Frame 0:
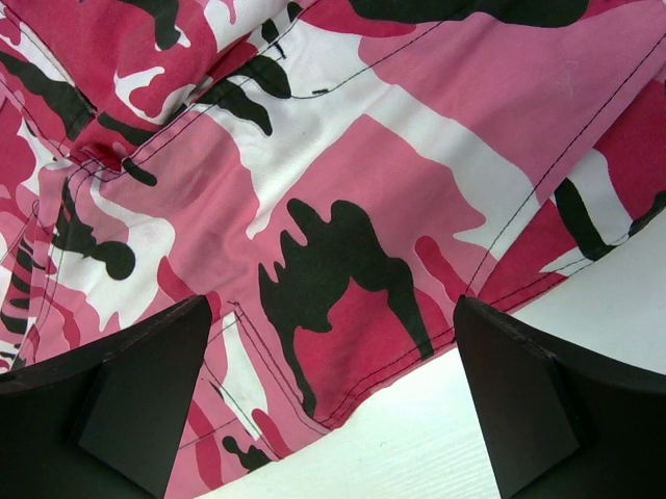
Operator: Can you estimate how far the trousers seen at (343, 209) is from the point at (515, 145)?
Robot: about 9.1 cm
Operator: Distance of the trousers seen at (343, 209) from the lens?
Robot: about 22.7 cm
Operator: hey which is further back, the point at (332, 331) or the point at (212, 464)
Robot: the point at (212, 464)
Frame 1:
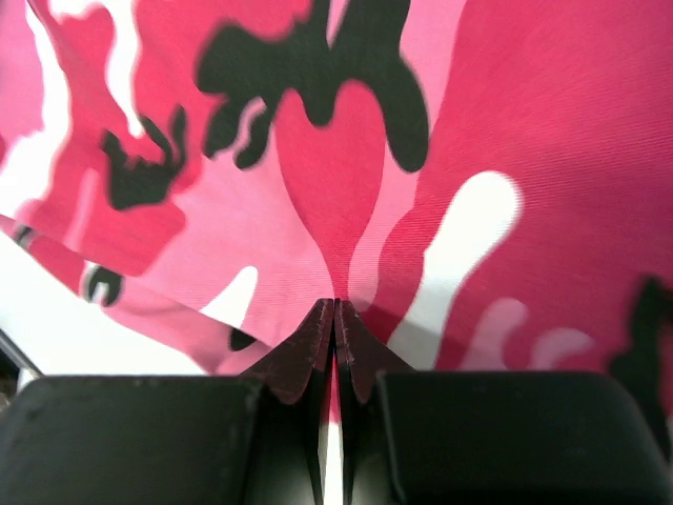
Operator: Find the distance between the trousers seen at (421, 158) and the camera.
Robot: about 14.4 cm
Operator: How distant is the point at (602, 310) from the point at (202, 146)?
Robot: about 16.7 cm
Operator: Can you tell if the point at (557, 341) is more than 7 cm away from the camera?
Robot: yep
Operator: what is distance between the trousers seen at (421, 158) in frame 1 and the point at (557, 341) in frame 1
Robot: about 7.4 cm
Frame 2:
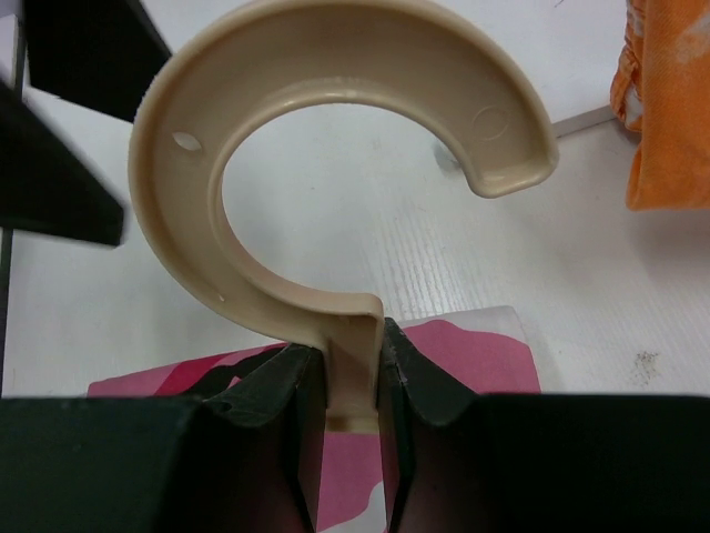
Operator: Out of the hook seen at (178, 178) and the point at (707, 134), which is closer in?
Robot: the hook seen at (178, 178)
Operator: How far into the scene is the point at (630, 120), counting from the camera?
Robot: about 28.4 cm
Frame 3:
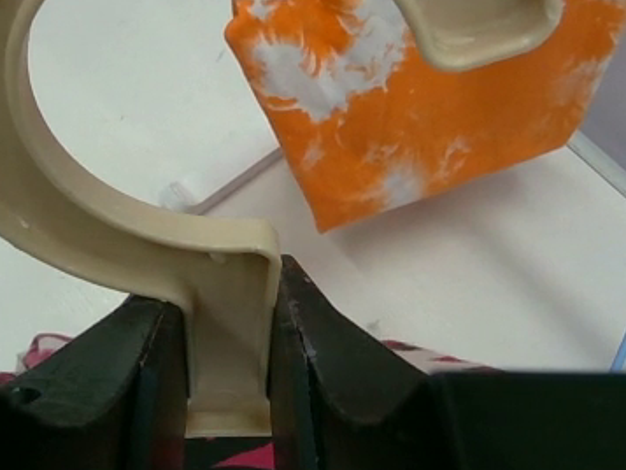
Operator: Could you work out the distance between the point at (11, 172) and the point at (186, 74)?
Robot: about 57.1 cm
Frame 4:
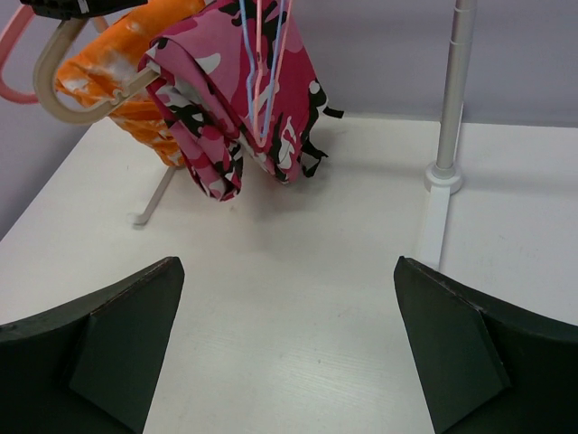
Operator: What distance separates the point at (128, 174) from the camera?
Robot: about 76.1 cm
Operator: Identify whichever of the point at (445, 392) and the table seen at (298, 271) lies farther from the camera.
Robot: the table seen at (298, 271)
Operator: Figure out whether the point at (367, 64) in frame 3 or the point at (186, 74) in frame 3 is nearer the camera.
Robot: the point at (367, 64) in frame 3
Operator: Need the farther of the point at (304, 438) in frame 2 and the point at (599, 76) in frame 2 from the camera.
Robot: the point at (599, 76) in frame 2
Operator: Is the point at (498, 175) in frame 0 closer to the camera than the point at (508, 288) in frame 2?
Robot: yep
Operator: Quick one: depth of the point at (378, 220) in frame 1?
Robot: about 15.3 cm
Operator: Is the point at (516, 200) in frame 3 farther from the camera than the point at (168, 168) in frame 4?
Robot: nope
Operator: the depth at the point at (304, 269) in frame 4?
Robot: about 55.1 cm
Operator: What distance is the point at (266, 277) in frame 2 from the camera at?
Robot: about 10.2 cm
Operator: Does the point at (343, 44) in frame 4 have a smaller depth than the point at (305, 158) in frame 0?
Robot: nope
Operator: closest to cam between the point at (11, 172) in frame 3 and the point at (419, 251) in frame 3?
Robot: the point at (11, 172) in frame 3
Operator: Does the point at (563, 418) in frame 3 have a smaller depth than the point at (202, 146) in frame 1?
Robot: yep
